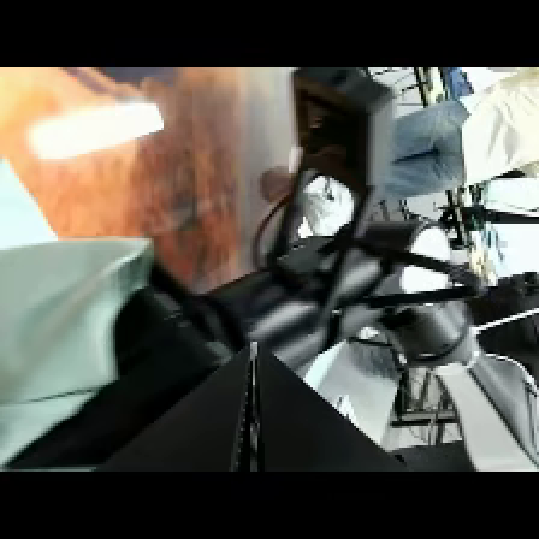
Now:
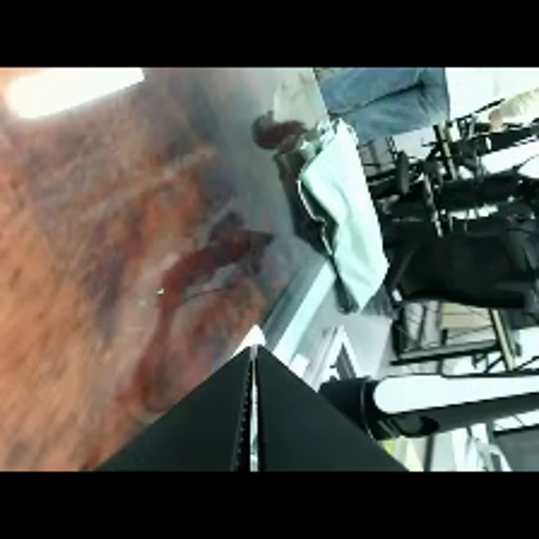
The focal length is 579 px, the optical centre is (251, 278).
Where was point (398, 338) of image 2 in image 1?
[400, 398]
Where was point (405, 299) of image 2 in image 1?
[410, 363]
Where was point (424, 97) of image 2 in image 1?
[438, 164]
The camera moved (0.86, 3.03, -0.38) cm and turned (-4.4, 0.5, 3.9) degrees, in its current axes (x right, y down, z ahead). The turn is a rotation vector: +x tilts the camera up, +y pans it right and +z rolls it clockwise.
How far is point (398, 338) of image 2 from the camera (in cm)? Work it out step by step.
Match in image 1: (400, 398)
Lens distortion: small
Without the rotation = (400, 398) rotated by (4.4, -0.5, -3.9) degrees = (399, 342)
Disparity in y = 342 − 338 = 4 px, too small to triangulate
Depth by eye ≈ 368.9 cm
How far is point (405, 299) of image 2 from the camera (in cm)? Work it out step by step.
Match in image 1: (410, 363)
Lens distortion: small
Without the rotation = (410, 363) rotated by (4.4, -0.5, -3.9) degrees = (407, 307)
Disparity in y = 307 − 299 = 8 px, too small to triangulate
Depth by eye ≈ 222.7 cm
